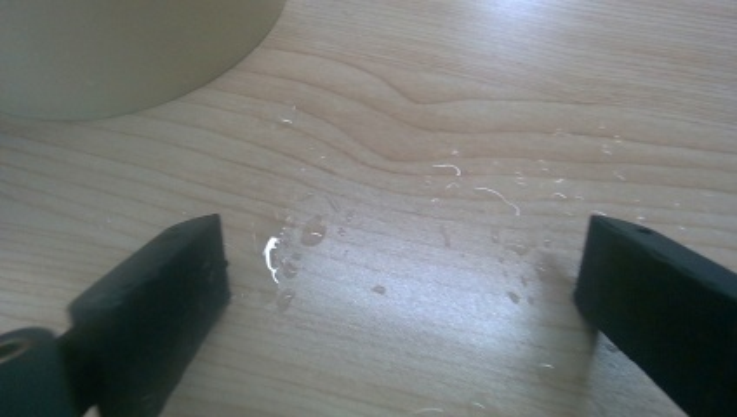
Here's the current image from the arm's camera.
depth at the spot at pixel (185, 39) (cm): 12
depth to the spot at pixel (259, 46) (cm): 15
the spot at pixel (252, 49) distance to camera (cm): 14
